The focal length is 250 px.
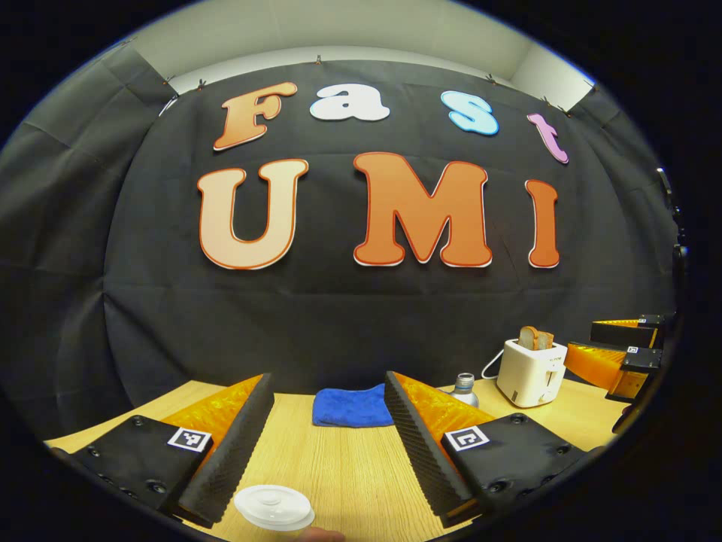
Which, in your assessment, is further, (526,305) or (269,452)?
(526,305)

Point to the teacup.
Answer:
(274, 510)

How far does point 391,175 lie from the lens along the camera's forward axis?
0.55 meters

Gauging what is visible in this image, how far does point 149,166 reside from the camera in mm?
476

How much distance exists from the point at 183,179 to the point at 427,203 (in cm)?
69.6

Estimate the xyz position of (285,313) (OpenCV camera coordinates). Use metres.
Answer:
(-0.181, 0.118, 0.553)

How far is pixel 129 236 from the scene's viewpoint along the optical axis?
459 mm

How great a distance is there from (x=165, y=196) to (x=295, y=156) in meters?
0.41

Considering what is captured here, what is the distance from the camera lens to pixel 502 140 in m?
0.62

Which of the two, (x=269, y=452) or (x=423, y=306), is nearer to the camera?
(x=269, y=452)

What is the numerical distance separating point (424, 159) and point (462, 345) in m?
0.56

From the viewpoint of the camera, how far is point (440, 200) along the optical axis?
0.55m

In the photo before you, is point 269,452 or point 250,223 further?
point 250,223

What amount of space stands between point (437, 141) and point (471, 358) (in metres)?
0.69

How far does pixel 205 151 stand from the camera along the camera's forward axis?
1.776 ft

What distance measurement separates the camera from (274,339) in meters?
0.55

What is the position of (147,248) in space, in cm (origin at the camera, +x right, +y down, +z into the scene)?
(-60.7, -7.8, 48.7)

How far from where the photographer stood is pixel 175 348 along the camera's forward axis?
0.51m
